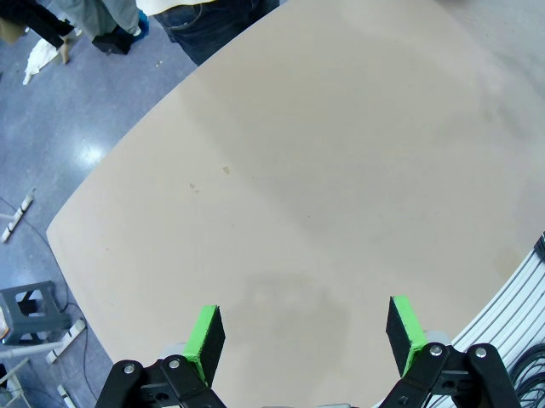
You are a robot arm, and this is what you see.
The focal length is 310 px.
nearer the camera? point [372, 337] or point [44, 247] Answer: point [372, 337]
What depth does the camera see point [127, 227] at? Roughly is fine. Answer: 46 centimetres
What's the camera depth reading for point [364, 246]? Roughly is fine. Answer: 38 centimetres
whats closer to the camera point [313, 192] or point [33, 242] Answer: point [313, 192]
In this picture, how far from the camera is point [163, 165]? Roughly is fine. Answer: 46 centimetres
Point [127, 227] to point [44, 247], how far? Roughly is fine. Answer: 160 centimetres
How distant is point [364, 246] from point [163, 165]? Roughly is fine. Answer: 32 centimetres
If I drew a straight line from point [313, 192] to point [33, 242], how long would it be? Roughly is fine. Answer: 197 centimetres
